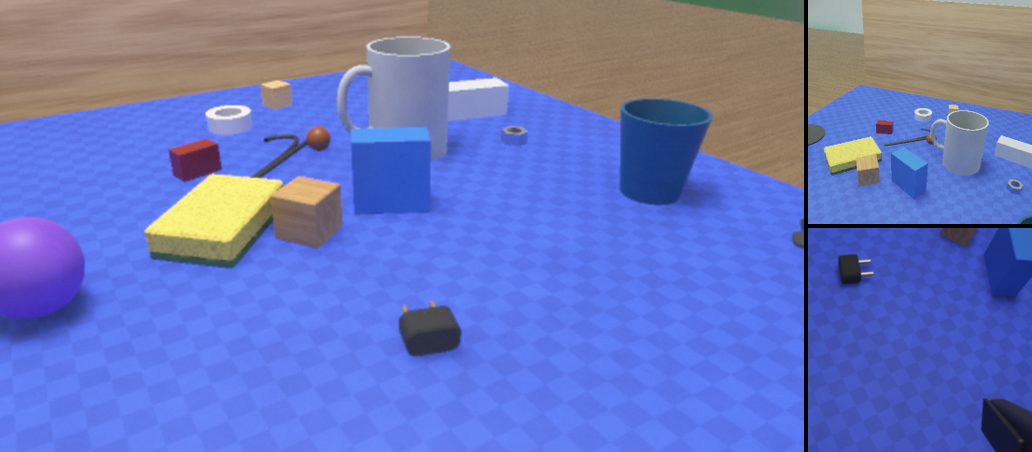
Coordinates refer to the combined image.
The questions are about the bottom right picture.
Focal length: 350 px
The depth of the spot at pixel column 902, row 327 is 41.0 centimeters.
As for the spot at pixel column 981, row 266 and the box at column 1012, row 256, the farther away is the spot at pixel column 981, row 266.
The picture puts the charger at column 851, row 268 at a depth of 40.8 centimeters.
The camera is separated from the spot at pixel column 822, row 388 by 35.5 centimeters.
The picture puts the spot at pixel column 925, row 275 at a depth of 45.3 centimeters.
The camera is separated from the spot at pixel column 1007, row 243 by 42.4 centimeters.
